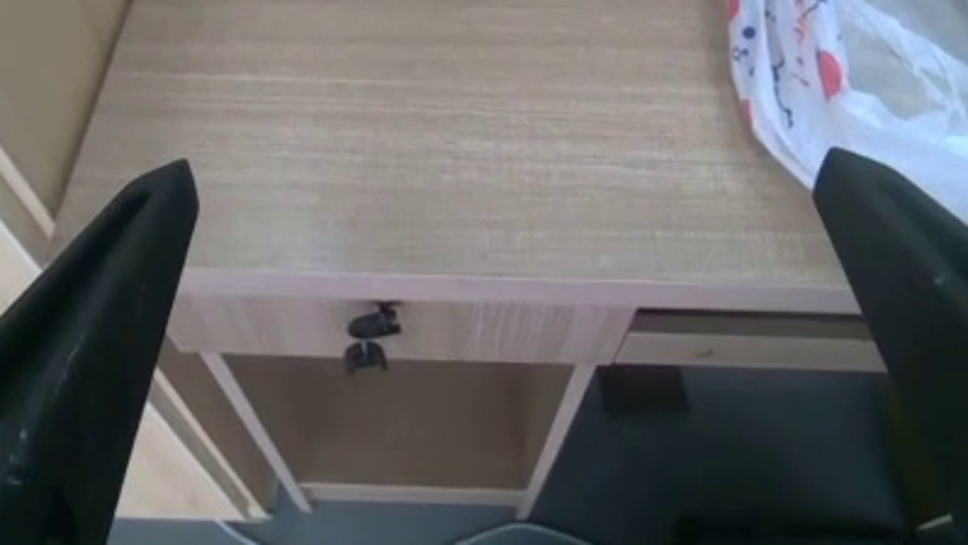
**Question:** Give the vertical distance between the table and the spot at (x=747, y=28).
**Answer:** Approx. 0.035 metres

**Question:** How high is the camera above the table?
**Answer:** Approx. 0.349 metres

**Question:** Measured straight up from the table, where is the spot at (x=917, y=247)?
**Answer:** Approx. 0.261 metres

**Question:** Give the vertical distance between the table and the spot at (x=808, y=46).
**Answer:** Approx. 0.063 metres

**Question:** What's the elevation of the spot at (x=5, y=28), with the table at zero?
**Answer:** Approx. 0.083 metres

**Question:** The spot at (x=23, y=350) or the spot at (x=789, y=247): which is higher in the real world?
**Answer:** The spot at (x=23, y=350)

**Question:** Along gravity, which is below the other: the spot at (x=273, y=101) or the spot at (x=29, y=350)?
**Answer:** The spot at (x=273, y=101)

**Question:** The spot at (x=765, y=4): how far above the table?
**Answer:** Approx. 0.044 metres

